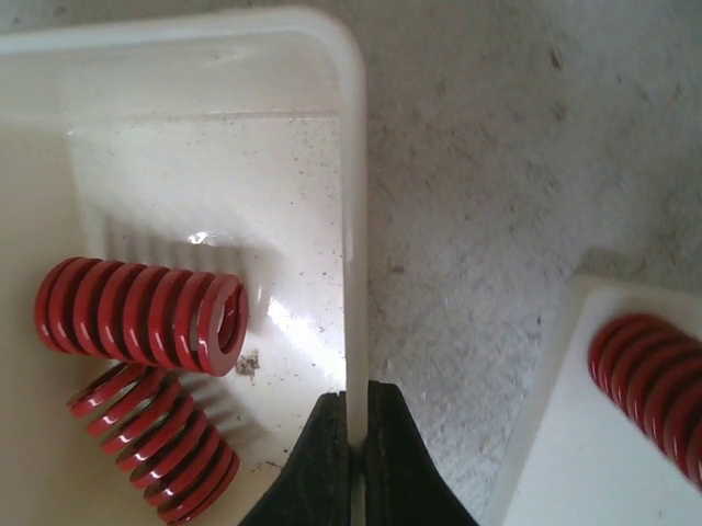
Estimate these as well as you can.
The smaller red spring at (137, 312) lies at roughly 5 inches from the camera.
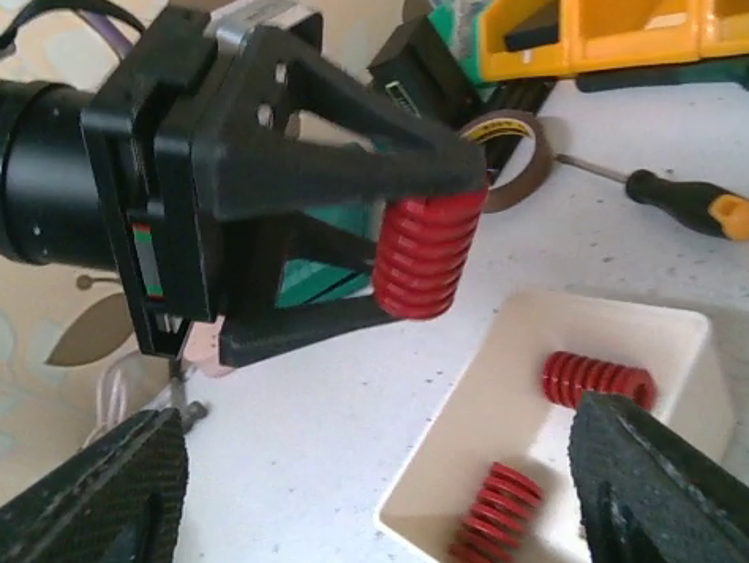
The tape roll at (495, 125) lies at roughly 22 inches from the camera.
